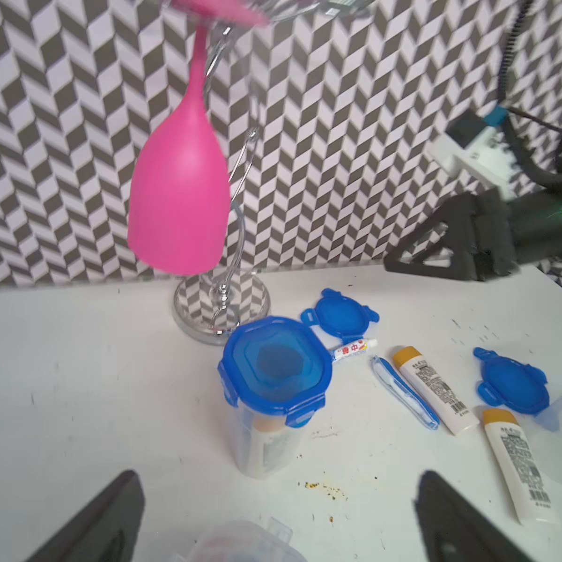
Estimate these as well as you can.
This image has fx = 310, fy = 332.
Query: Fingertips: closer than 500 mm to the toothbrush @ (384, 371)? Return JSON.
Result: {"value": true}
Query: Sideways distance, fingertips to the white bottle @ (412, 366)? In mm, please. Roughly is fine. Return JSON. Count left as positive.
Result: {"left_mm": -196}
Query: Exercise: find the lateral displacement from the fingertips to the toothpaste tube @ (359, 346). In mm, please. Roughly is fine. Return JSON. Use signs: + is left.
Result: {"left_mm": -134}
